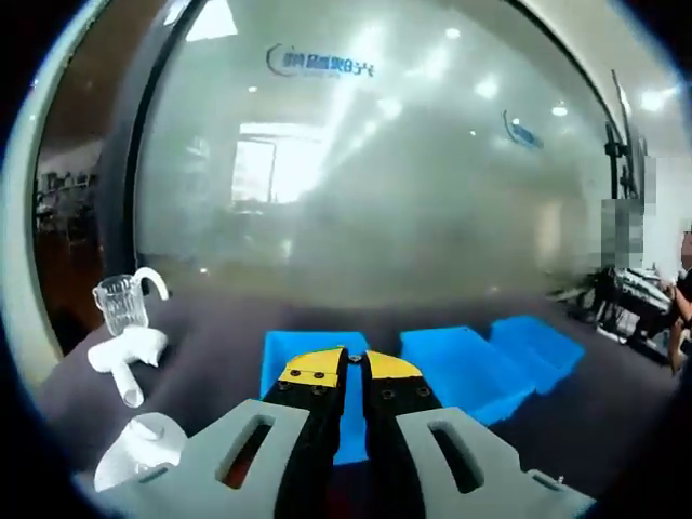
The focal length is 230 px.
I want the one farther from the camera, pixel (399,368) or pixel (198,188). -> Pixel (198,188).
What's the distance from my viewpoint to pixel (262,260)? Answer in inches. -> 17.2 inches.
Camera-to-pixel (194,373) range? Answer in inches. -> 8.2 inches.
